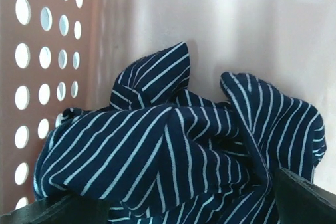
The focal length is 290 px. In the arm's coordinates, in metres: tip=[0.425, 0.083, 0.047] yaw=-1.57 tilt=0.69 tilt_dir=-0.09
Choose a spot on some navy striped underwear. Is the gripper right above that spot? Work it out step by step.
Navy striped underwear: at (180, 160)
Going straight down, the gripper lands at: (191, 173)
Offset right in the picture ~ -0.007 m
Offset up in the picture ~ 0.015 m
Picture right, in the arm's axes = (cos(yaw), sin(yaw)) = (cos(-1.57), sin(-1.57)) = (0.001, -1.000)
Picture up, in the arm's axes = (-sin(yaw), cos(yaw)) = (1.000, 0.001)
Move = offset right * picture right + offset up * picture up = -0.007 * (0.001, -1.000) + 0.015 * (1.000, 0.001) = (0.015, 0.007) m
New position = tip + move = (0.425, 0.083) + (0.015, 0.007) = (0.440, 0.090) m
Length of the move = sqrt(0.015**2 + 0.007**2) = 0.017 m
Lined up (within 0.02 m)? 0.017 < 0.02, so yes
